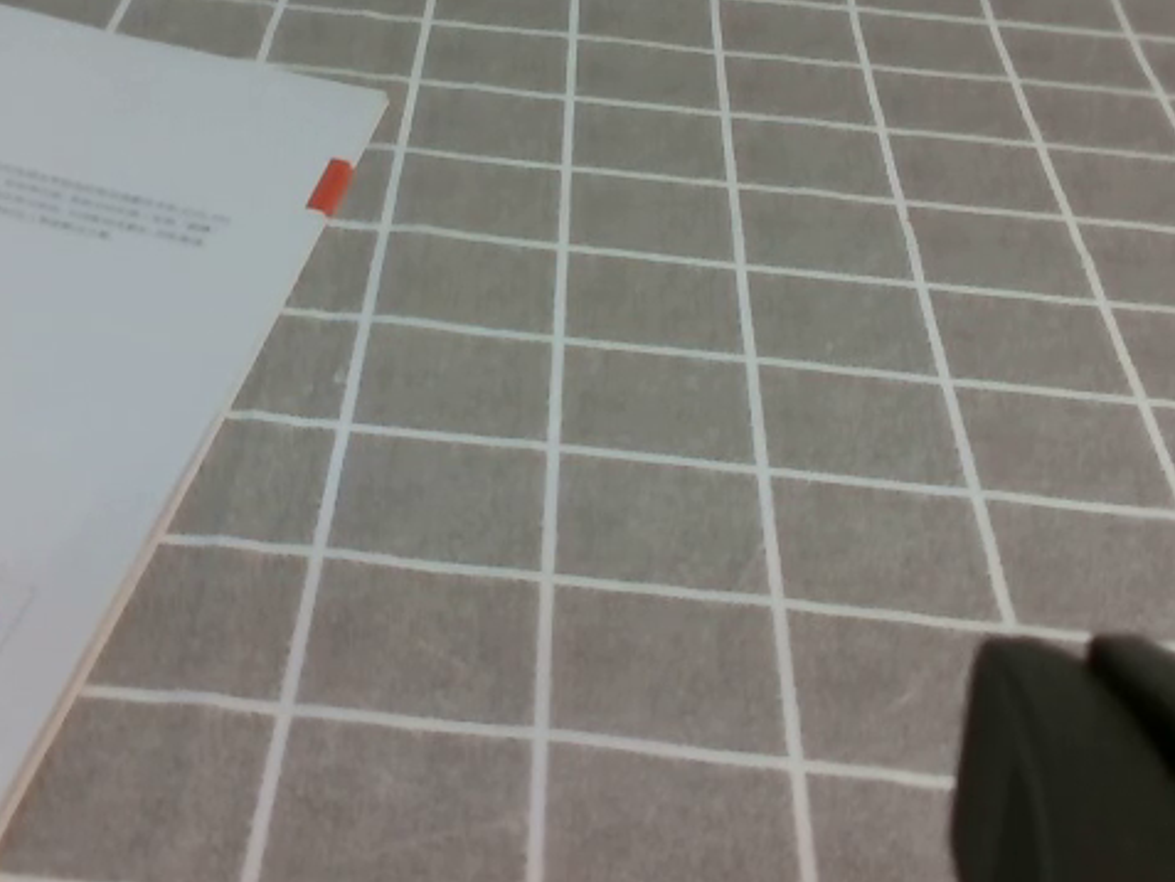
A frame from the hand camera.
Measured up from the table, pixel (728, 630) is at 0 in.
